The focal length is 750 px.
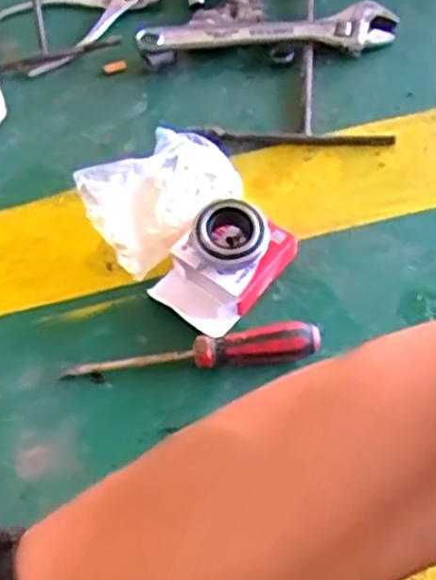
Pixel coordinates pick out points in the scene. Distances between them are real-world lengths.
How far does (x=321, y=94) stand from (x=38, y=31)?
330 mm

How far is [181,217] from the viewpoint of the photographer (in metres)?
0.694

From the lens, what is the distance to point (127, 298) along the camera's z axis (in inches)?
26.98

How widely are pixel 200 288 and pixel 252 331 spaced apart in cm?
7.4

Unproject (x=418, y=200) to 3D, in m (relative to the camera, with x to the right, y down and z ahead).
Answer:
(0.197, -0.088, 0.745)

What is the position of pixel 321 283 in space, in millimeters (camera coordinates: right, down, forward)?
(94, -6, 695)

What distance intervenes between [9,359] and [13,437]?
7.3cm

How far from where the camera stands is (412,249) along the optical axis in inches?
27.75

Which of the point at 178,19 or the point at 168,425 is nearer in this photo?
the point at 168,425

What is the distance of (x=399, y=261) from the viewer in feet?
2.297

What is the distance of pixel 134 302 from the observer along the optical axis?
683mm

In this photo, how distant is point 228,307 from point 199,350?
0.054 metres

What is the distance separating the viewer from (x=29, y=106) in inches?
31.69

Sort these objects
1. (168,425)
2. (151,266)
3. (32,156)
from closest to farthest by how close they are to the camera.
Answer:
(168,425)
(151,266)
(32,156)

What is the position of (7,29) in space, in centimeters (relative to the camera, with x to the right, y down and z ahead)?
(-24.0, -29.6, 84.4)

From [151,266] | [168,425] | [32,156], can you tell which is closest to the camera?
[168,425]

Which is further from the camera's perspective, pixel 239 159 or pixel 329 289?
pixel 239 159

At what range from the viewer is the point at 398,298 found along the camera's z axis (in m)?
0.677

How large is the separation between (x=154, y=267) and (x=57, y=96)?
24.5cm

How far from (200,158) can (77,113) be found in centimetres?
17.2

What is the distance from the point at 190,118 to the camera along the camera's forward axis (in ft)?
2.627

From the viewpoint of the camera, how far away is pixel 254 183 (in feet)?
2.489

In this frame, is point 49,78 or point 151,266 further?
point 49,78
